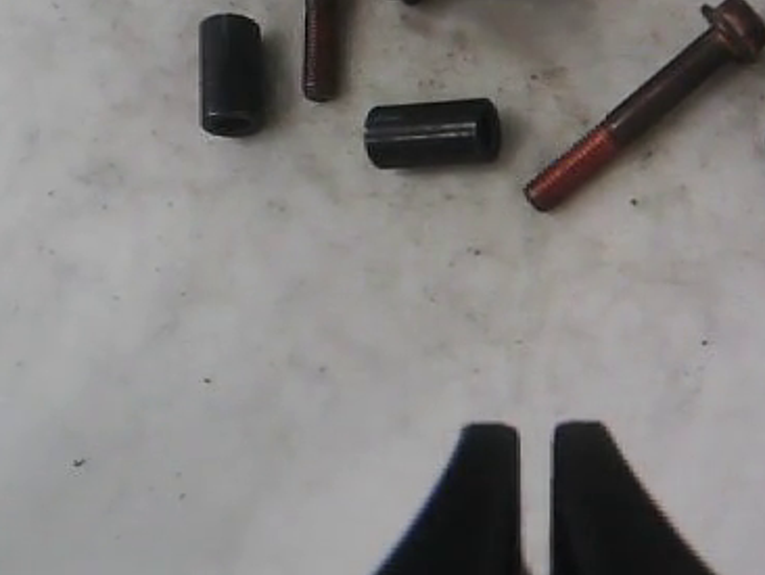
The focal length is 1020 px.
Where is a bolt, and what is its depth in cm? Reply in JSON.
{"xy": [648, 103], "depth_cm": 26.4}
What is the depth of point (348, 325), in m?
0.29
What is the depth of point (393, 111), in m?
0.28
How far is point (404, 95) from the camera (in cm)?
30.1
